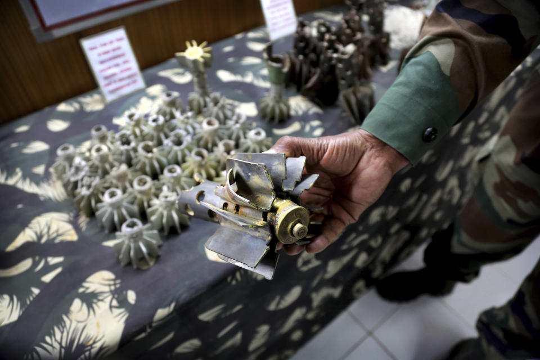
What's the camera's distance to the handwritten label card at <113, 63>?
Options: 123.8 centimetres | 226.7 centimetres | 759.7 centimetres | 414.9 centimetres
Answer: 123.8 centimetres
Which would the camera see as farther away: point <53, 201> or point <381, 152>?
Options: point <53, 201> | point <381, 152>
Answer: point <53, 201>
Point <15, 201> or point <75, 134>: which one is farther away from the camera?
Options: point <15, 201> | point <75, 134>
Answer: point <75, 134>
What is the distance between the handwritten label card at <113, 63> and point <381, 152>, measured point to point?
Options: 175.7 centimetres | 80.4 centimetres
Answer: 80.4 centimetres
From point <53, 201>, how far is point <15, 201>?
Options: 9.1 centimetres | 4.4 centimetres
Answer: 9.1 centimetres
